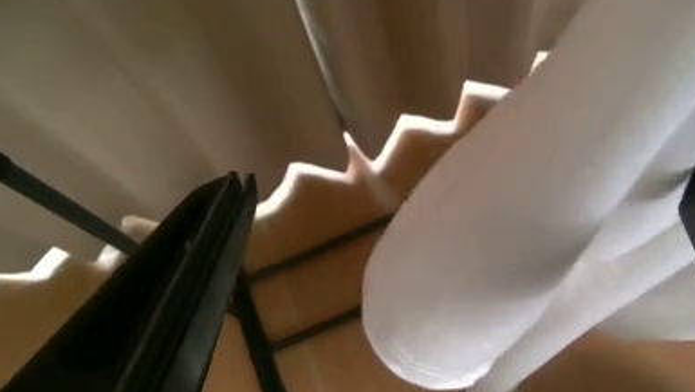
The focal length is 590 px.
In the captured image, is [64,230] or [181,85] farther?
[64,230]

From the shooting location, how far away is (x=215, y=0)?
863 mm

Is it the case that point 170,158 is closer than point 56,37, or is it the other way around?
point 56,37

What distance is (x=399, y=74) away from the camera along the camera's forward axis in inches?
48.08

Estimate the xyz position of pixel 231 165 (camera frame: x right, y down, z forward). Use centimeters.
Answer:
(-22.7, -6.2, 122.8)

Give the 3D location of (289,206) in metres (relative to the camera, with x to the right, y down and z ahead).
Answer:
(-0.128, 0.025, 1.395)

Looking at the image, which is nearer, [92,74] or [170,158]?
[92,74]

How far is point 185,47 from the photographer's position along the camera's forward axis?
0.921 m

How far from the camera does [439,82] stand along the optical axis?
4.013 ft

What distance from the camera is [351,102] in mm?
1159

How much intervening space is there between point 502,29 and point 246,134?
0.549 metres

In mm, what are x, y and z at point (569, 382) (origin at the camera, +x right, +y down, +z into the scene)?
(443, 371, 1118)

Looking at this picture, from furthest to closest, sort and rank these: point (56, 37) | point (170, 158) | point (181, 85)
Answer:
point (170, 158)
point (181, 85)
point (56, 37)

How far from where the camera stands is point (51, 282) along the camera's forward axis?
1437 mm

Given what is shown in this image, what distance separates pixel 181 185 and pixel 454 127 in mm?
619

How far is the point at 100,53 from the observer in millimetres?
877

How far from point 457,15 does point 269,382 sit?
0.809m

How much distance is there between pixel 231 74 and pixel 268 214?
0.451 metres

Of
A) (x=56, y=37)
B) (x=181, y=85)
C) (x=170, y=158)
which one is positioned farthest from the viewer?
(x=170, y=158)

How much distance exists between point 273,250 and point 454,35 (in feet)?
2.014

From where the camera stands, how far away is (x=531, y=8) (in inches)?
42.65

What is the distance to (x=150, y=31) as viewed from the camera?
86.8 centimetres

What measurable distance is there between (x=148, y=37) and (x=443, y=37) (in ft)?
1.630
